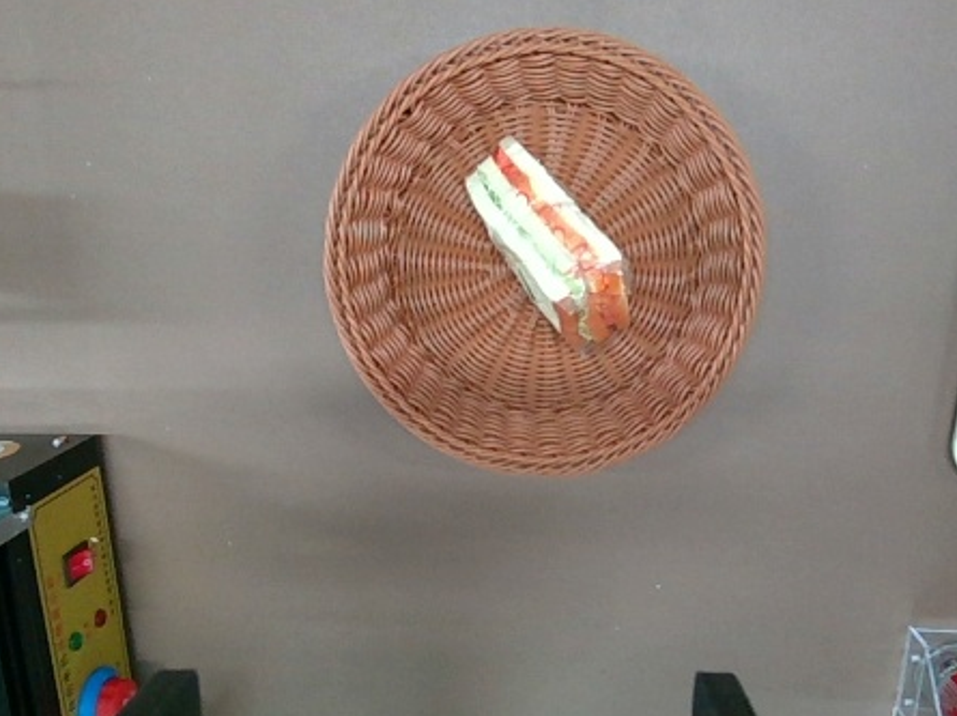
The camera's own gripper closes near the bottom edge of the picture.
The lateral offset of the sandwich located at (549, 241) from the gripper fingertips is 3.4 cm to the right.
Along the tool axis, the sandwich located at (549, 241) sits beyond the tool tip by 35.6 cm.
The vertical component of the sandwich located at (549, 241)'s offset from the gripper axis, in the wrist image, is 10.0 cm up.
